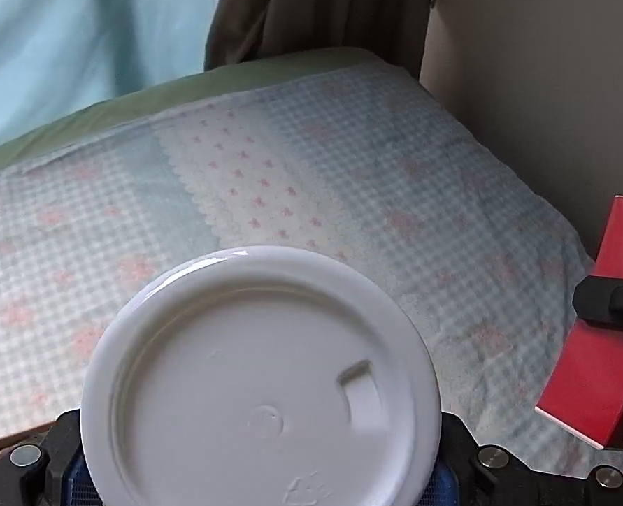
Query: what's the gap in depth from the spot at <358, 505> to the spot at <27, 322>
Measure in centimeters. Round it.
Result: ~36 cm
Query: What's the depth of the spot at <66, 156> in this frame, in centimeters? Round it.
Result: ~58 cm
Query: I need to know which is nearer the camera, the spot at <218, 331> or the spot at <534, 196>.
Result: the spot at <218, 331>
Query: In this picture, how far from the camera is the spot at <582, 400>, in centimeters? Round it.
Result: ~14 cm
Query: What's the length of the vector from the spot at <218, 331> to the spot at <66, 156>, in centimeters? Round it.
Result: ~63 cm
